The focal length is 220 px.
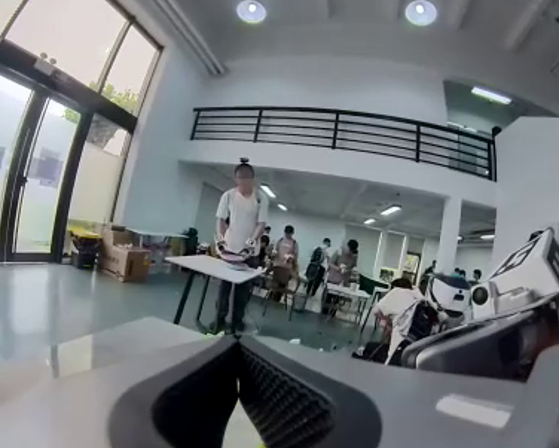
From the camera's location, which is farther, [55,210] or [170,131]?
[170,131]

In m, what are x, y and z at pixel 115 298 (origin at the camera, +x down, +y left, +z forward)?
(0.884, 1.869, 2.084)

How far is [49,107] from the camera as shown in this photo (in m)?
1.819

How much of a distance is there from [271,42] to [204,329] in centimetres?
574.2

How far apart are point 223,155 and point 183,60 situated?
7.676 ft

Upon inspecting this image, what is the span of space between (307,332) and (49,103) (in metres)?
4.589

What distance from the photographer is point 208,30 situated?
13.243 ft

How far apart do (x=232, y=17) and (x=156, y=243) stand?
5.187 m

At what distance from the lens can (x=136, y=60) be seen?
9.974 feet

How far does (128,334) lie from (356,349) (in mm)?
2615

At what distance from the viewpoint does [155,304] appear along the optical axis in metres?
2.348

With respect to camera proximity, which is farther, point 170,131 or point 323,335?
point 170,131

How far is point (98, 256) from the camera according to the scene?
279.6 centimetres

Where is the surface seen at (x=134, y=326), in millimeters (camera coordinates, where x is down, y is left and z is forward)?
(343, 461, 595)

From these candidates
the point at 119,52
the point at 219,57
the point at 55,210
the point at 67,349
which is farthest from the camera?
the point at 219,57

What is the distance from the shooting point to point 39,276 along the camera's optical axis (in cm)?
174.0

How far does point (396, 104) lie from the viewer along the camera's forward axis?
3856 mm

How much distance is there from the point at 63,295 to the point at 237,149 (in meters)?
3.675

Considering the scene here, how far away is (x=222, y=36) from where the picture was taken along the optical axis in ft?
14.892

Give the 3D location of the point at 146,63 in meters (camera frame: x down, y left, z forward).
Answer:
(-3.181, 2.431, 3.296)

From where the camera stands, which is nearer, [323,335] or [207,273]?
[207,273]

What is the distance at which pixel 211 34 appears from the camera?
13.695 feet

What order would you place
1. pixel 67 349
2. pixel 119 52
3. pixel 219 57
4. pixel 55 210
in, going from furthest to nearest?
pixel 219 57 → pixel 119 52 → pixel 55 210 → pixel 67 349
